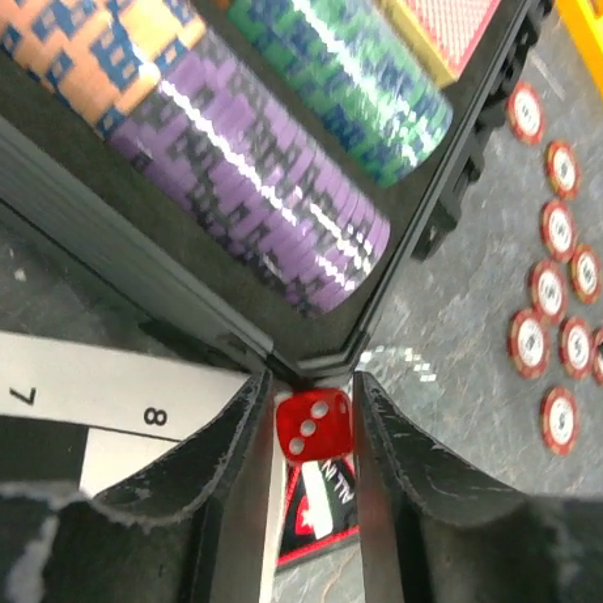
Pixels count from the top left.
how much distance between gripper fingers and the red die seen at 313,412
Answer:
0.7 centimetres
